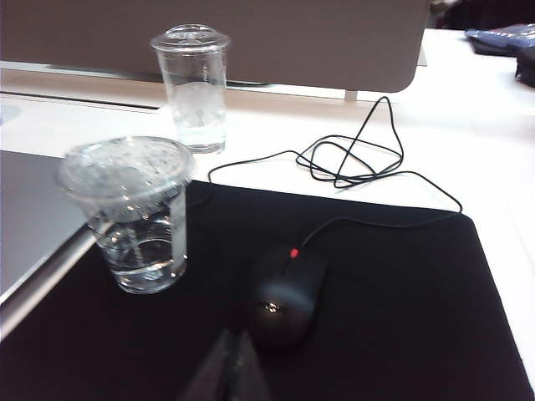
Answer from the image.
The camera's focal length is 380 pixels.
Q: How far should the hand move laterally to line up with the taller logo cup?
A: I'd say 9.3cm to the left.
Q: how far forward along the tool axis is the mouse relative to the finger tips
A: About 13.7cm along the axis.
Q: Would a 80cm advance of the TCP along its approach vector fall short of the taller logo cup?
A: Nope.
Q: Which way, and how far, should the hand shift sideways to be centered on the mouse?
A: Maybe 1.5cm to the right.
